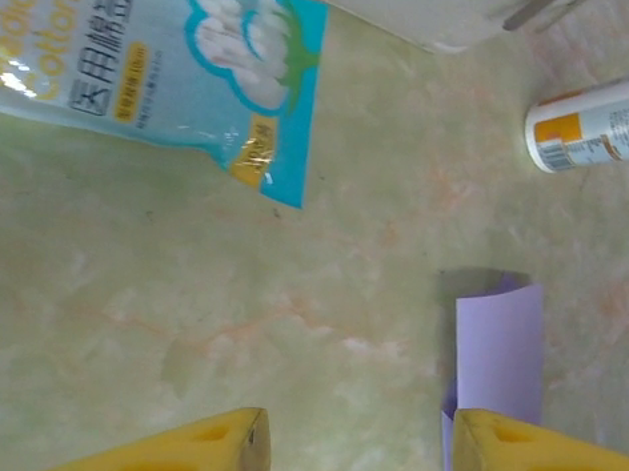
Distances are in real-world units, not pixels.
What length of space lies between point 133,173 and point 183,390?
81 mm

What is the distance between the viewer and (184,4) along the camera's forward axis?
0.19 m

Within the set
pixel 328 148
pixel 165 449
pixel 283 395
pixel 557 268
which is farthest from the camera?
pixel 557 268

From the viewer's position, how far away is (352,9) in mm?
244

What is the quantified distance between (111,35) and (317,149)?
9.8 cm

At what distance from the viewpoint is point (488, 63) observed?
12.69 inches

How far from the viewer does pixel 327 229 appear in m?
0.24

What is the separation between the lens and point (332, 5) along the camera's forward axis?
0.819ft

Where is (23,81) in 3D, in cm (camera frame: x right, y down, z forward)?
(-8.5, -4.5, 16.0)

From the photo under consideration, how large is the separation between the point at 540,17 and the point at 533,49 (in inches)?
5.26

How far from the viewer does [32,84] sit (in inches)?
6.34

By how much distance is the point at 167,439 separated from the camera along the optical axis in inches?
3.09

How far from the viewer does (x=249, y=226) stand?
216 mm

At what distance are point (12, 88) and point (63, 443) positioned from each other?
11.1cm

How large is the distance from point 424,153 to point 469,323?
0.309ft

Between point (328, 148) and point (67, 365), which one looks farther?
point (328, 148)

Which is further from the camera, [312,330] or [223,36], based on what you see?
[312,330]

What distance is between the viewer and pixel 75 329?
0.18m

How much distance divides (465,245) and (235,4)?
0.18m

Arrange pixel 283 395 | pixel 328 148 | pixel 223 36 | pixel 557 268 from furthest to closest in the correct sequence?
pixel 557 268, pixel 328 148, pixel 283 395, pixel 223 36

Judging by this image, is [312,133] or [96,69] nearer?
[96,69]

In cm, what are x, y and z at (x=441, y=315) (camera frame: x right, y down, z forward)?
(6.9, 4.4, 27.9)

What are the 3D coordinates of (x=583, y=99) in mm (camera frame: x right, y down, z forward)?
(166, -84, 310)
